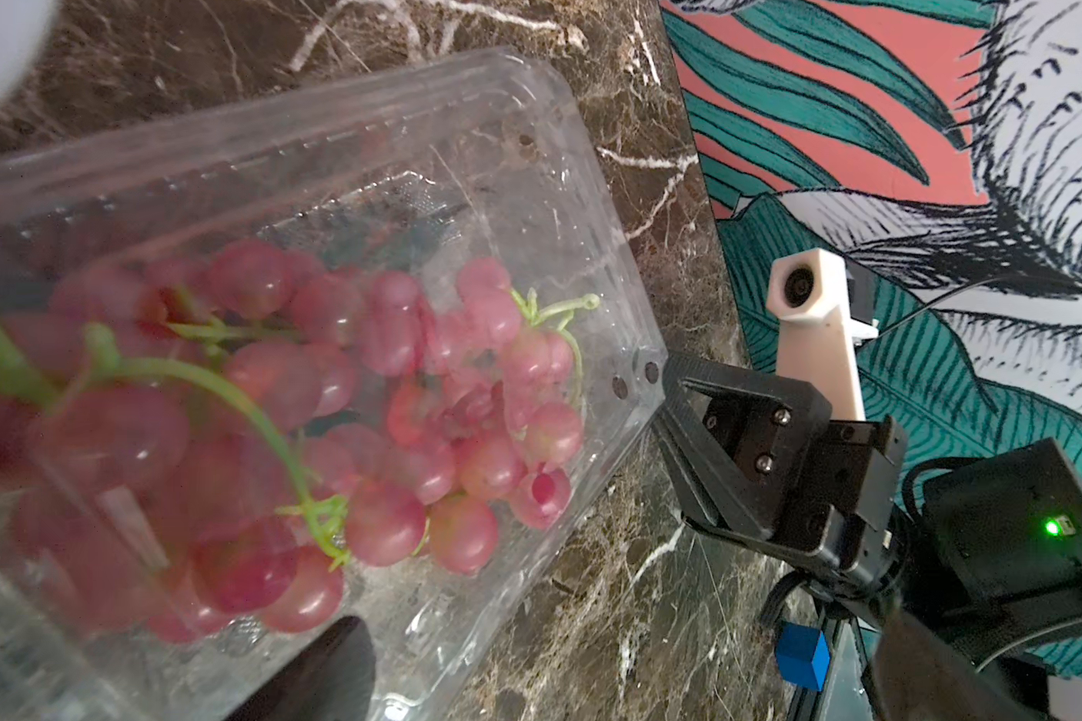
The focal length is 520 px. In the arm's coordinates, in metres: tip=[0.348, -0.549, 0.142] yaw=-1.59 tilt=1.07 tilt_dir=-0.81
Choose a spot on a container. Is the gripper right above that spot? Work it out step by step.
Container: at (8, 713)
Where the gripper would land: (327, 565)
Gap right in the image ≈ -0.065 m
Gap up in the image ≈ -0.020 m
Image right, in the arm's axes = (cos(yaw), sin(yaw)) = (cos(-1.59), sin(-1.59)) = (-0.019, -1.000)
Image up, in the arm's axes = (-sin(yaw), cos(yaw)) = (1.000, -0.019)
Move = gap right × image right + gap up × image up = -0.065 × (-0.019, -1.000) + (-0.020) × (1.000, -0.019) = (-0.019, 0.065) m
Target = tip + move = (0.348, -0.549) + (-0.019, 0.065) = (0.329, -0.484) m
Distance to move = √((-0.019)² + 0.065²) = 0.068 m
Lined up (within 0.02 m)? 0.068 ≥ 0.02, so no
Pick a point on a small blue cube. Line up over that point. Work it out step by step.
Small blue cube: at (803, 655)
Where the gripper would land: (327, 565)
Gap right in the image ≈ 0.357 m
Gap up in the image ≈ -0.113 m
Image right, in the arm's axes = (cos(yaw), sin(yaw)) = (cos(-1.59), sin(-1.59)) = (-0.019, -1.000)
Image up, in the arm's axes = (-sin(yaw), cos(yaw)) = (1.000, -0.019)
Move = gap right × image right + gap up × image up = 0.357 × (-0.019, -1.000) + (-0.113) × (1.000, -0.019) = (-0.120, -0.355) m
Target = tip + move = (0.348, -0.549) + (-0.120, -0.355) = (0.228, -0.904) m
Distance to move = √((-0.120)² + (-0.355)²) = 0.375 m
Lined up to begin with (within 0.02 m)? 0.375 ≥ 0.02, so no
